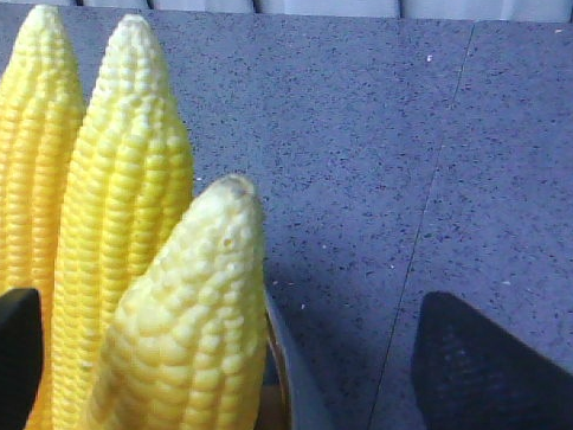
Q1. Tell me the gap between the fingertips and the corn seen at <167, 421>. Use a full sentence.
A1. The separation between the fingertips and the corn seen at <167, 421> measures 0.028 meters.

